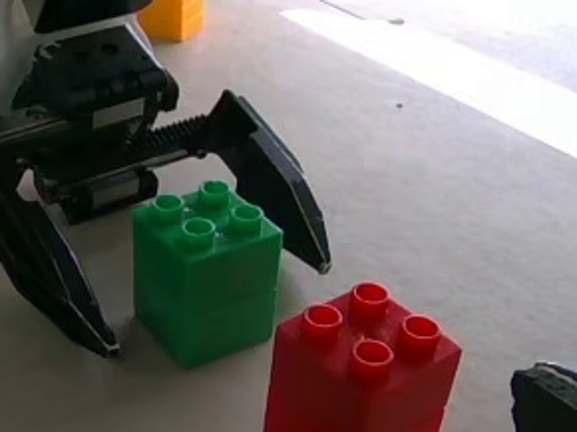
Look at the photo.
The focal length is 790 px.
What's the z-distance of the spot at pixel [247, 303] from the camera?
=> 229 millimetres
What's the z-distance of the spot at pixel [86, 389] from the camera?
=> 216 millimetres
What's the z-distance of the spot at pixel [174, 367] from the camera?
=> 229 millimetres
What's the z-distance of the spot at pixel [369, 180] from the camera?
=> 329 millimetres
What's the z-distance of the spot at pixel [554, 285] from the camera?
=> 276 millimetres
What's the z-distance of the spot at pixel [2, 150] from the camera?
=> 241 millimetres
